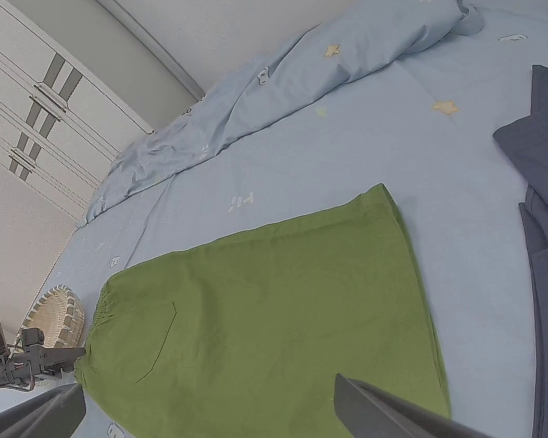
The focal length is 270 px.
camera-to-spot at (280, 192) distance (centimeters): 41.0
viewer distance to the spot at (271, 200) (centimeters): 40.9
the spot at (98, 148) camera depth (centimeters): 141.7
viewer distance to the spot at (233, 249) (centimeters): 33.4
